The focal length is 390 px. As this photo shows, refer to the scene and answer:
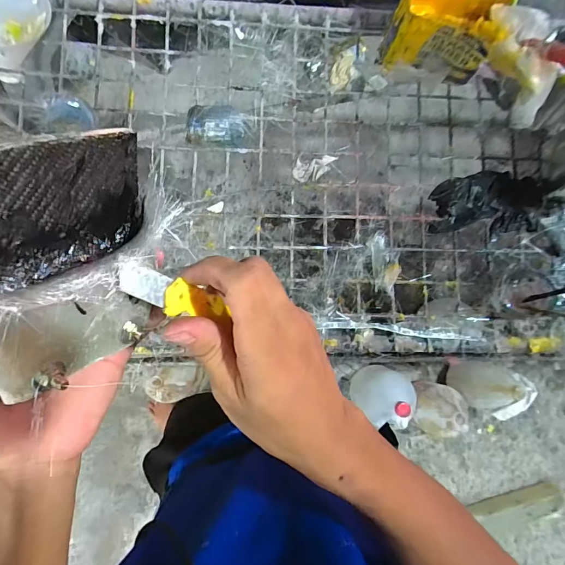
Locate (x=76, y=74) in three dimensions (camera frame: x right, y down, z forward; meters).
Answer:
(-0.353, -0.356, 0.661)

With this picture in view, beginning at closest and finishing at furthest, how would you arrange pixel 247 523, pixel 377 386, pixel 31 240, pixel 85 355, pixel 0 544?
1. pixel 31 240
2. pixel 85 355
3. pixel 0 544
4. pixel 247 523
5. pixel 377 386

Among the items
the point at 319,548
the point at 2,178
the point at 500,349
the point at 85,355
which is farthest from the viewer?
the point at 500,349

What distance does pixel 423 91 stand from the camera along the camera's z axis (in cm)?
67.6

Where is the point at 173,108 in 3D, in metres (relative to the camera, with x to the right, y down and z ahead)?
(-0.187, -0.299, 0.665)

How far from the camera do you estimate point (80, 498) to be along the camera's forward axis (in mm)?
1219

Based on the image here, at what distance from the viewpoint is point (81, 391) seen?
0.240m

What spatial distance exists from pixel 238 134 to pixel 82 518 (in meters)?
1.259

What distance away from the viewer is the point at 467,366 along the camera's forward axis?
124.6cm

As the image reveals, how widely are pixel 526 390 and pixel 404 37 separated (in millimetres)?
930

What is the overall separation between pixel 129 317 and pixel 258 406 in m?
0.091

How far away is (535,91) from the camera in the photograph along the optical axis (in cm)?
52.3

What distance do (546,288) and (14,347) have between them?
2.146 ft

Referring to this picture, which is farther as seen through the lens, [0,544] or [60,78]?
[60,78]

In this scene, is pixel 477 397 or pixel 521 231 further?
pixel 477 397

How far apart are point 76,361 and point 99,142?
0.117m

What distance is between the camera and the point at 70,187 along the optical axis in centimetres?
19.7

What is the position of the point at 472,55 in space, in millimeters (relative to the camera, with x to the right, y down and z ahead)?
(294, -351, 599)

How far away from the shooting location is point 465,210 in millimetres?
652

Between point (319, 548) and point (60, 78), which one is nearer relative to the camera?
point (319, 548)

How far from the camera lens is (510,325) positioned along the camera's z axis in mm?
613

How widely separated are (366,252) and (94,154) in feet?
1.634

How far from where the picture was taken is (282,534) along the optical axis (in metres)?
0.305
